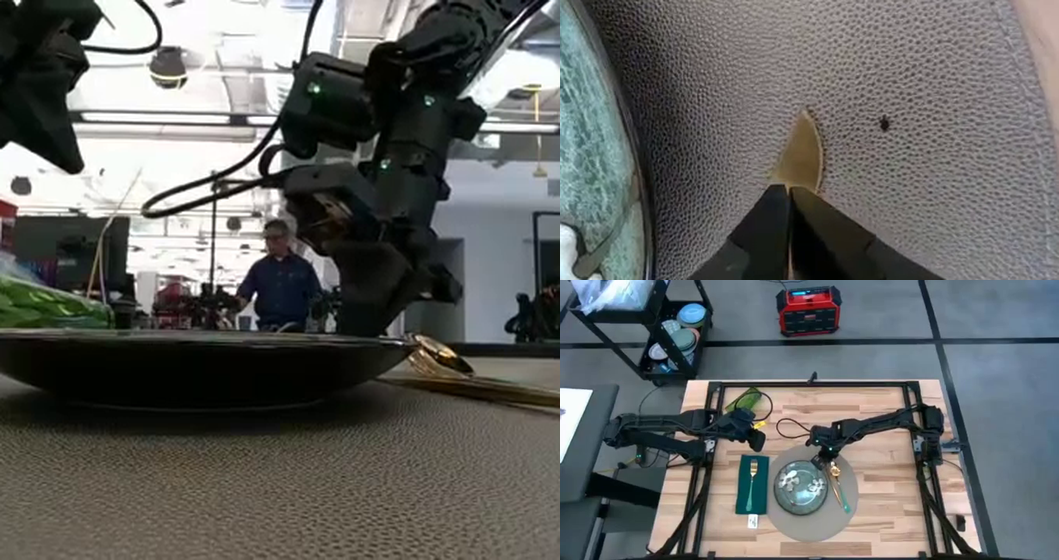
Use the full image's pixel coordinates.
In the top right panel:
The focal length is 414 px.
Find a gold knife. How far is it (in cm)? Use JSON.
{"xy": [800, 155], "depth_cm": 12.1}
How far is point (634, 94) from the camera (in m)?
0.136
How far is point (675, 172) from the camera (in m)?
0.138
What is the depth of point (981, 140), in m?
0.105
